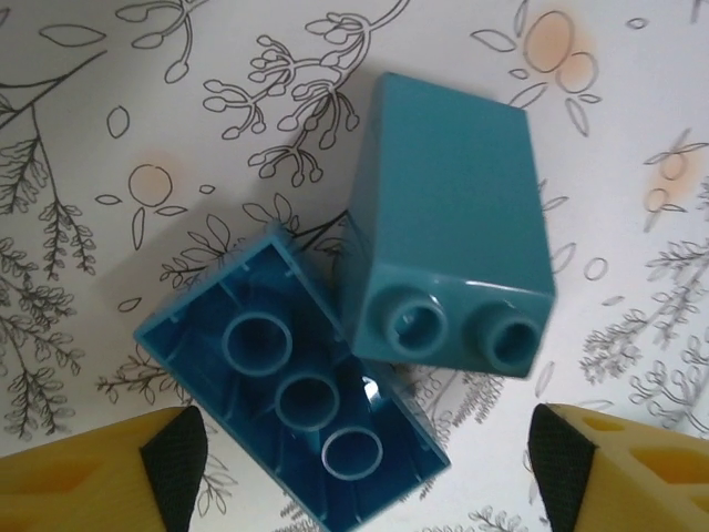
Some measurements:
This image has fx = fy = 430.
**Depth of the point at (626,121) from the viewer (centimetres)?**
10.4 cm.

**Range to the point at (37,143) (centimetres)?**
8.7 cm.

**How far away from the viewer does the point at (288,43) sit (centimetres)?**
8.9 cm.

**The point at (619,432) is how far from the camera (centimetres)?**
7.4 cm.

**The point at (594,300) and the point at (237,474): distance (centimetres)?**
10.6 cm.

